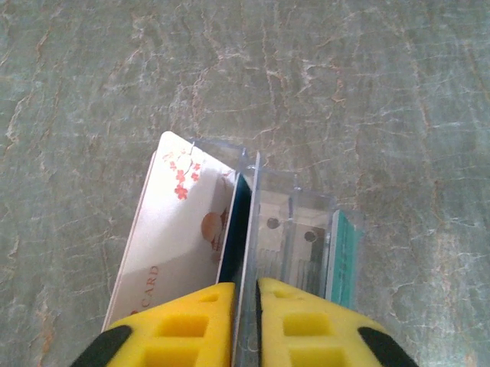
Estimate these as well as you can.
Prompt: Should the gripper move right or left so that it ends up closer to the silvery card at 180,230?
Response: left

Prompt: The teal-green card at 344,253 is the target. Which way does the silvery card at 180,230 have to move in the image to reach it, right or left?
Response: right

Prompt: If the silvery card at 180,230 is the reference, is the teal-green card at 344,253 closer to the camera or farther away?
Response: farther

